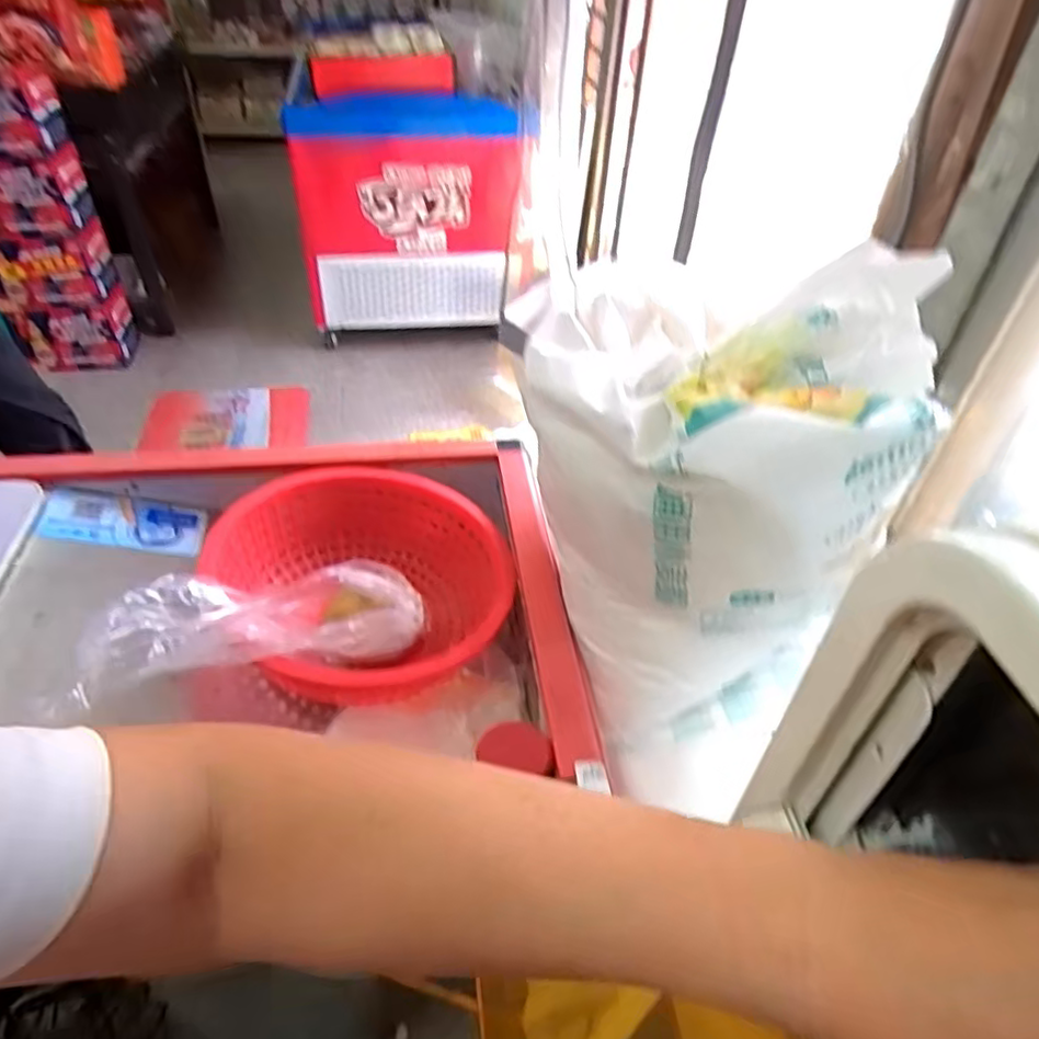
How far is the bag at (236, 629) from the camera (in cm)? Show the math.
Opposite edges: (78, 658), (420, 593)
Real span ≈ 32.9 cm
Apparent span = √((420 − 78)² + (658 − 593)²) = 348 px
Focal length ≈ 710 px
Distance = focal length × real span / apparent span = 710 × 32.9 / 348 = 67.1 cm
